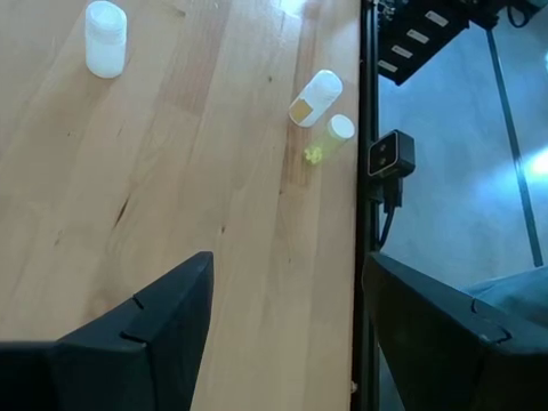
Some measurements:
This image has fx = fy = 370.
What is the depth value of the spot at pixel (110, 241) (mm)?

Approximately 290 mm

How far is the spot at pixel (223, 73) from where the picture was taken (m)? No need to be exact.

Approximately 0.41 m

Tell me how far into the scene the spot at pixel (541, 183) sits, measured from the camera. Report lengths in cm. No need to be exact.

Approximately 226 cm

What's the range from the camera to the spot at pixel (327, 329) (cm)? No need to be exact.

Approximately 35 cm

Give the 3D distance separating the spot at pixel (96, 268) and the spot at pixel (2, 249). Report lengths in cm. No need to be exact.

Approximately 7 cm

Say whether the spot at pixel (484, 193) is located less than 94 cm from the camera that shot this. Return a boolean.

False

